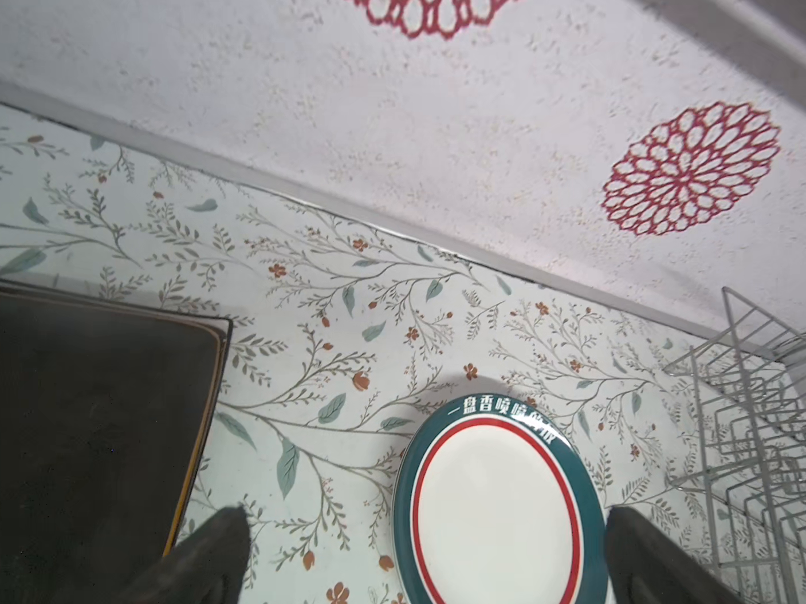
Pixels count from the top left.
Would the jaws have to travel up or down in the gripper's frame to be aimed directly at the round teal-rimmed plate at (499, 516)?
down

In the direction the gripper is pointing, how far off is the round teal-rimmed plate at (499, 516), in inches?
7 inches

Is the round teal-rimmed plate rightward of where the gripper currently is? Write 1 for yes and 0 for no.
1

